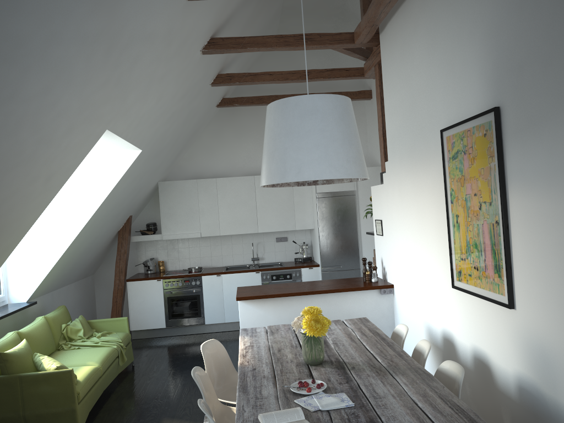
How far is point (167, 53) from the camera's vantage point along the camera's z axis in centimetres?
427

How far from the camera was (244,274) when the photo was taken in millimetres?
7418

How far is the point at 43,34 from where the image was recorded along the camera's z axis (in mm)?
2505

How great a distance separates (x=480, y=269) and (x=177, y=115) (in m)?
4.11

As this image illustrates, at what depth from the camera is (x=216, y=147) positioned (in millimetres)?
8133

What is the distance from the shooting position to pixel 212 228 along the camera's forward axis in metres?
7.67

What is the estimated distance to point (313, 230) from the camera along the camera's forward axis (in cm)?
799

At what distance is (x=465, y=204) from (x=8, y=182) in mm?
3066

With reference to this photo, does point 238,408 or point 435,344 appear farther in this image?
point 435,344

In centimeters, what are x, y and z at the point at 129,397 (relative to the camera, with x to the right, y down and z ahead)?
(-155, 189, 495)

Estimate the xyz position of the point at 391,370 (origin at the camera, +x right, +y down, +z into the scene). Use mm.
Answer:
(663, 958, 2946)

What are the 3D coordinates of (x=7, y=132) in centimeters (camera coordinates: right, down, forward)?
(-158, -46, 282)

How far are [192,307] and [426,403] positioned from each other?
537cm

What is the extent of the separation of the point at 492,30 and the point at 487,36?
69mm

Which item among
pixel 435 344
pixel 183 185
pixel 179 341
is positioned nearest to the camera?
pixel 435 344

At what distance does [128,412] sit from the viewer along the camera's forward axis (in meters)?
4.58

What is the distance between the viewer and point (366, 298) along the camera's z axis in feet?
17.2

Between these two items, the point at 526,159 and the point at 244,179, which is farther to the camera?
the point at 244,179

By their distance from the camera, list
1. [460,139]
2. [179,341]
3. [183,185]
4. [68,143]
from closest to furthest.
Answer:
[460,139], [68,143], [179,341], [183,185]

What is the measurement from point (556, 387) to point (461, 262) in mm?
1110

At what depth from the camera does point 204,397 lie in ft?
9.85

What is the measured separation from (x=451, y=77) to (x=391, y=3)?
1119 millimetres

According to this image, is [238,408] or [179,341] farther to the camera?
[179,341]
